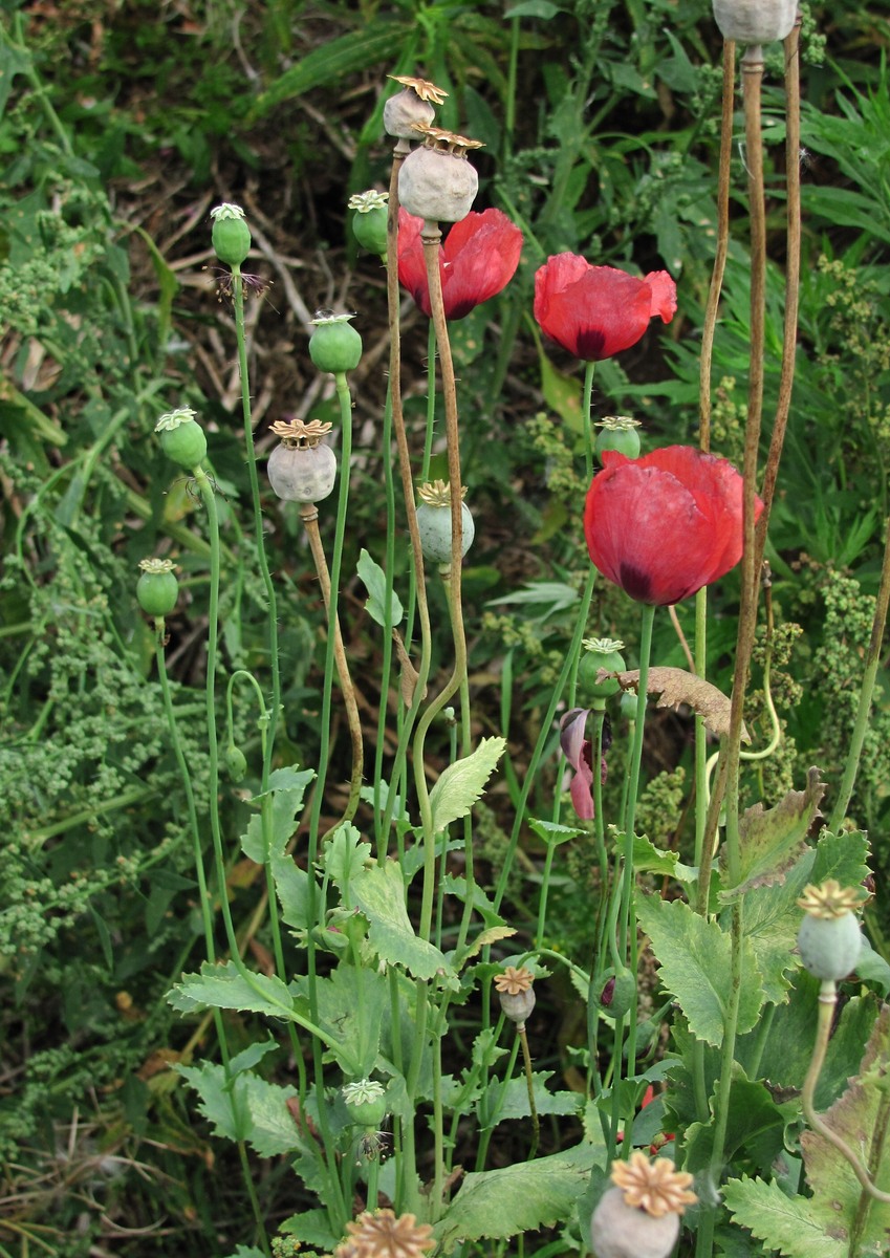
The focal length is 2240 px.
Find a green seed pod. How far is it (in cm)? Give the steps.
Pixel: (830, 930)
Edge pixels: (830, 879), (830, 980)
Apparent span = 980 - 879 = 101 px
Real span ≈ 4.2 cm
Depth = focal length × real span / apparent span = 2240 × 4.2 / 101 = 93.1 cm
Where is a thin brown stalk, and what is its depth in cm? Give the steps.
Pixel: (787, 281)
Edge pixels: (757, 564), (799, 17)
Apparent span = √((799 - 757)² + (564 - 17)²) = 549 px
Real span ≈ 23.9 cm
Depth = focal length × real span / apparent span = 2240 × 23.9 / 549 = 97.5 cm
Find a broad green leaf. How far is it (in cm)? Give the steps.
Pixel: (699, 967)
Edge pixels: (650, 895), (743, 1033)
Apparent span = √((743 - 650)² + (1033 - 895)²) = 166 px
Real span ≈ 8.5 cm
Depth = focal length × real span / apparent span = 2240 × 8.5 / 166 = 114.7 cm
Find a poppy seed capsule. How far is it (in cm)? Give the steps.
Pixel: (439, 177)
Edge pixels: (433, 221), (446, 131)
Apparent span = √((446 - 433)² + (221 - 131)²) = 91 px
Real span ≈ 4.1 cm
Depth = focal length × real span / apparent span = 2240 × 4.1 / 91 = 100.9 cm
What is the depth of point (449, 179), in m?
0.989
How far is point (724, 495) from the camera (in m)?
1.072
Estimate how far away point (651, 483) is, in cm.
105.8
